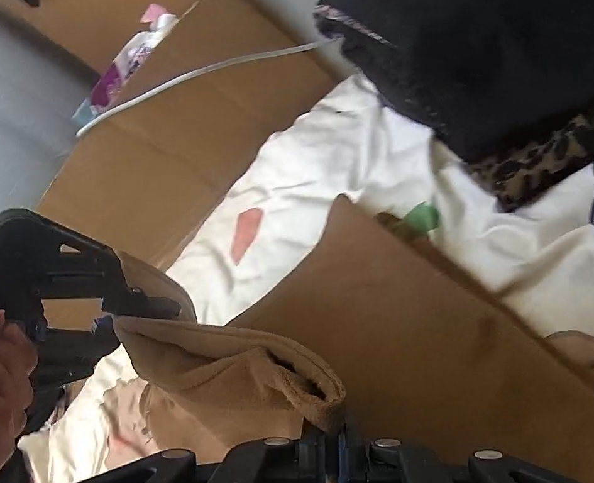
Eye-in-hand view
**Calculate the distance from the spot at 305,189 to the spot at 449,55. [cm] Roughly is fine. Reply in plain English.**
Around 23 cm.

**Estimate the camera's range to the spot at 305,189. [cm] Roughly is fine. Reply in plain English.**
It's about 50 cm away.

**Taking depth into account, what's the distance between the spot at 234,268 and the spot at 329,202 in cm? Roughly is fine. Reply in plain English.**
approx 13 cm

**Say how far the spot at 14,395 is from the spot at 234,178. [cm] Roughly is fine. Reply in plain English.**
Looks like 50 cm.

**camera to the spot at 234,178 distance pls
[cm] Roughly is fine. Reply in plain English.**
I'd estimate 67 cm.

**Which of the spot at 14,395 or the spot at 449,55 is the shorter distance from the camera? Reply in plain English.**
The spot at 14,395.

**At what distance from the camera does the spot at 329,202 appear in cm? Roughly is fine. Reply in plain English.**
I'd say 47 cm.

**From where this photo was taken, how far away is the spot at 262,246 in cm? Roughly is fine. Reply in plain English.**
Around 51 cm.

